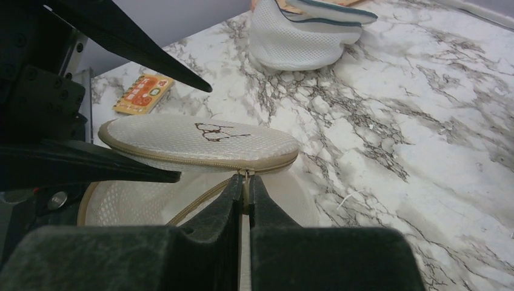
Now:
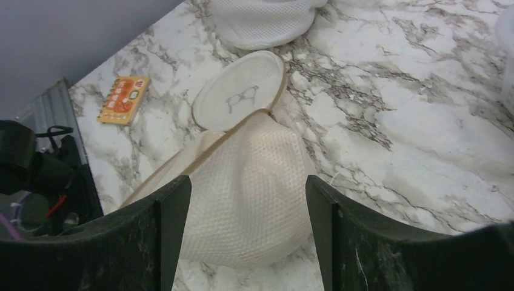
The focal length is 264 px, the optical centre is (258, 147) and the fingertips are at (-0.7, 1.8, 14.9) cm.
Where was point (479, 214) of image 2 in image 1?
[498, 260]
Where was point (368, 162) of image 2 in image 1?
[383, 189]
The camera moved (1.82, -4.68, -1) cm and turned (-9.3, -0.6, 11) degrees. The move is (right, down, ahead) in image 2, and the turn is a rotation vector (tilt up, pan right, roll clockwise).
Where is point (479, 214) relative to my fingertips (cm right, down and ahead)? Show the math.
Same point in image 1: (498, 260)
Lens distortion: small
Without the rotation = (498, 260) rotated by (9.3, 0.6, -11) degrees = (506, 168)
Shift in y = 168 − 214 = -46 px
Pixels from centre = 168 − 147 = 21 px
Depth = (focal length × move down − pixels from centre × move ahead) / shift = (264 × (-4.68) − 21 × (-1)) / (-46) = (-1235.52 − (-21)) / (-46) = -1214.52 / (-46) = 26.4 cm
Right of the camera ≈ 22.4 cm
Down from the camera ≈ 6.9 cm
Offset = (right, down, depth) − fingertips = (22.4, 6.9, 26.4) − (-0.7, 1.8, 14.9) = (23.1, 5.1, 11.5) cm
Between the fingers? no
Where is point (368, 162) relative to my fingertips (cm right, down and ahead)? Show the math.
Same point in image 1: (383, 189)
Lens distortion: small
Without the rotation = (383, 189) rotated by (9.3, 0.6, -11) degrees = (387, 121)
Shift in y = 121 − 162 = -41 px
Pixels from centre = 121 − 147 = -26 px
Depth = (focal length × move down − pixels from centre × move ahead) / shift = (264 × (-4.68) − (-26) × (-1)) / (-41) = (-1235.52 − 26) / (-41) = -1261.52 / (-41) = 30.8 cm
Right of the camera = (x − centre x) × depth / focal length = (368 − 258) × 30.8 / 264 = 12.8 cm
Down from the camera = (y − centre y) × depth / focal length = (162 − 147) × 30.8 / 264 = 1.8 cm
Offset = (right, down, depth) − fingertips = (12.8, 1.8, 30.8) − (-0.7, 1.8, 14.9) = (13.5, 0.0, 15.9) cm
Between the fingers? no
